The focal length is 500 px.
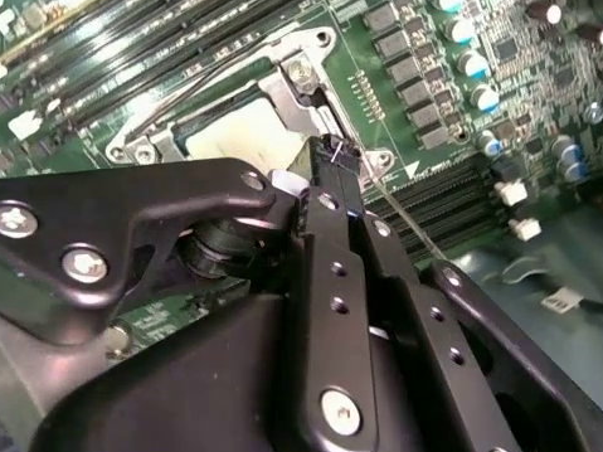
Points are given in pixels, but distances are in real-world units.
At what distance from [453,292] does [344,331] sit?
0.044 meters

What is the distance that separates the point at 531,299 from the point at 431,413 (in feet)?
0.484

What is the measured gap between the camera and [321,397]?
6.5cm

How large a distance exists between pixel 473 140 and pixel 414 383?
5.63 inches

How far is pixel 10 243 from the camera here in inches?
2.59

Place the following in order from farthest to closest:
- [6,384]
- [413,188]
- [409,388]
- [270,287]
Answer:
[413,188] > [270,287] > [409,388] > [6,384]

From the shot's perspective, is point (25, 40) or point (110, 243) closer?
point (110, 243)

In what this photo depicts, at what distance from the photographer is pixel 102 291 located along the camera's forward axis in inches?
2.68

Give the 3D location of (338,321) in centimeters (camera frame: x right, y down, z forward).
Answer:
(0.6, 1.5, 8.1)

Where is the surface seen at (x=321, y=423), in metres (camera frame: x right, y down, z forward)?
(0.002, 0.024, 0.062)

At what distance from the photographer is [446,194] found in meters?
0.214

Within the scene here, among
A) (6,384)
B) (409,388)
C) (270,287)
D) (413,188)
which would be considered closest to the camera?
(6,384)

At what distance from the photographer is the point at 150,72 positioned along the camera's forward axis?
181mm

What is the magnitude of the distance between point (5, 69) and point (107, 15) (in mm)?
40

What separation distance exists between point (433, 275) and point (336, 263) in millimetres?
34

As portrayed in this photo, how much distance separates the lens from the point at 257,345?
0.258 feet

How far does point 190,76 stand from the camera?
0.183m

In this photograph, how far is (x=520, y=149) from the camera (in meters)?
0.206

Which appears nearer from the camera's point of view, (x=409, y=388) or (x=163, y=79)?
(x=409, y=388)

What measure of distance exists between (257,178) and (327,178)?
0.030 meters

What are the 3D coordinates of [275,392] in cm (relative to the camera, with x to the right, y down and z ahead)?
(-0.4, 2.3, 7.1)

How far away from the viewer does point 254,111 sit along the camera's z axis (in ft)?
0.605

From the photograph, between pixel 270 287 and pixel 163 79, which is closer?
pixel 270 287
